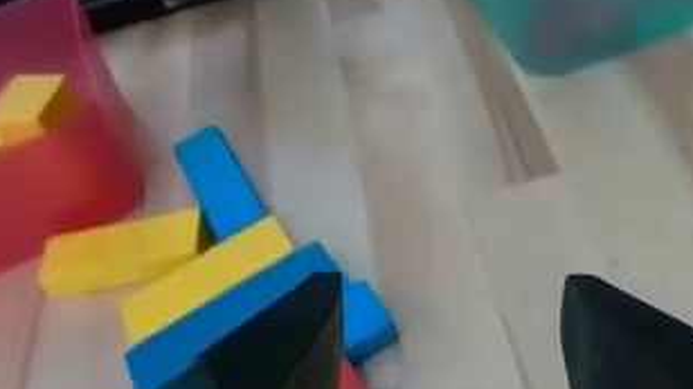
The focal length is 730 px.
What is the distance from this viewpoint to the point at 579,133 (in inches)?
12.91

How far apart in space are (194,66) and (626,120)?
0.811ft

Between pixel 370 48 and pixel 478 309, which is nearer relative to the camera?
pixel 478 309

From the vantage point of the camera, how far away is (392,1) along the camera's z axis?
0.429 metres

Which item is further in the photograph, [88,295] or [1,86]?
[1,86]

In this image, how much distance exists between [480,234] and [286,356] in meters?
0.240

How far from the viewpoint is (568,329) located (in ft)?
0.337

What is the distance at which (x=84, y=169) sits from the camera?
340 millimetres

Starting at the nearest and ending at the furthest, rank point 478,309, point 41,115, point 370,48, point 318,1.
point 478,309
point 41,115
point 370,48
point 318,1

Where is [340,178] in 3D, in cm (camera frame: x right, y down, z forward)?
(-0.2, -0.8, 34.8)

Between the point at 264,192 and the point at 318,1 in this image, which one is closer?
the point at 264,192

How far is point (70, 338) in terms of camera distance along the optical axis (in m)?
0.328

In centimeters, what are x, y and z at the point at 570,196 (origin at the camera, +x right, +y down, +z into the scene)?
(9.6, 0.1, 30.7)

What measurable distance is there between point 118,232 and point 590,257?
8.21 inches

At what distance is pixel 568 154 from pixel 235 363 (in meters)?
0.273

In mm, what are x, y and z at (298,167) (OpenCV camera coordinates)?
(-23, -13, 360)

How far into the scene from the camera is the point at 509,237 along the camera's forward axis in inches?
11.91

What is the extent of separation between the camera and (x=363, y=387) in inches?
10.45

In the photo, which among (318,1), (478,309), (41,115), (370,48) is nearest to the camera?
(478,309)

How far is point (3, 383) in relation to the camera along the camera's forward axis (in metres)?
0.321

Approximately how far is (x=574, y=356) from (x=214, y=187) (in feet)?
0.870

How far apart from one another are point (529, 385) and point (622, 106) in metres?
0.146

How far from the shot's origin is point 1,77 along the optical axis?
16.48 inches
